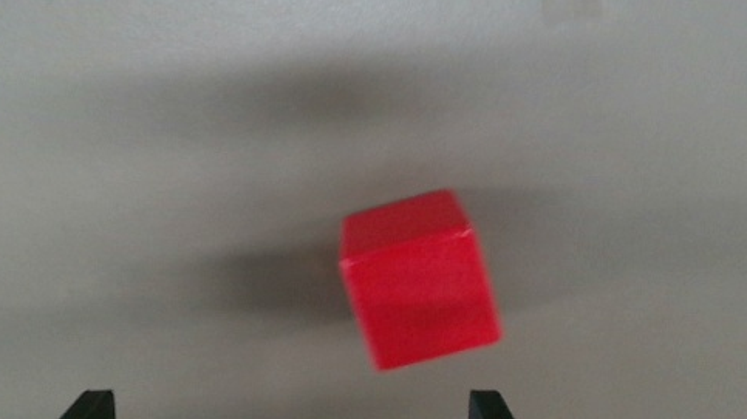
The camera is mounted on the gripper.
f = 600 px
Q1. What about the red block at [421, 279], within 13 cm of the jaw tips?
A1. yes

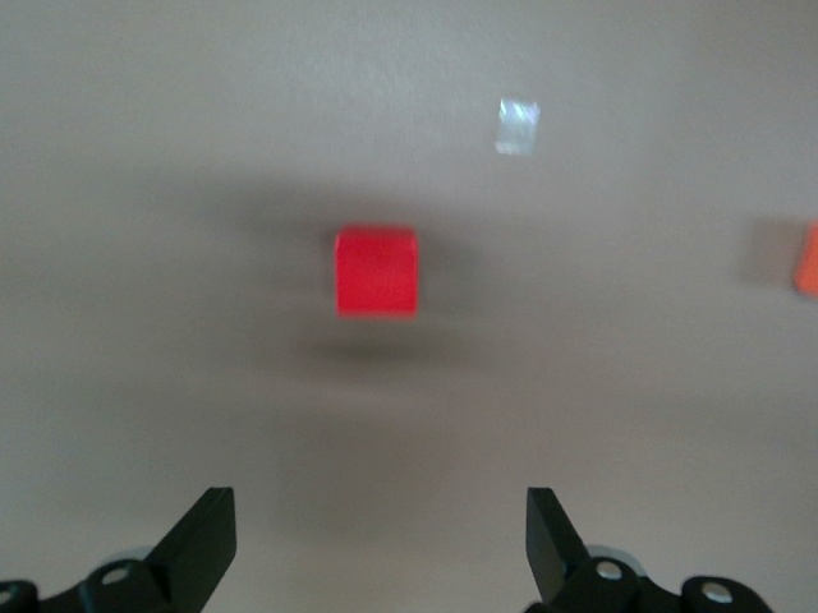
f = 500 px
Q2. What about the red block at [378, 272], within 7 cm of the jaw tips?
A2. no

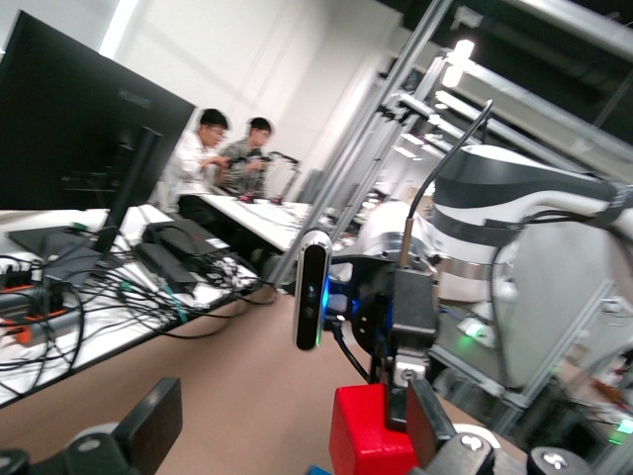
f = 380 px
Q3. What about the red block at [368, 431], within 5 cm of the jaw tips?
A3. no

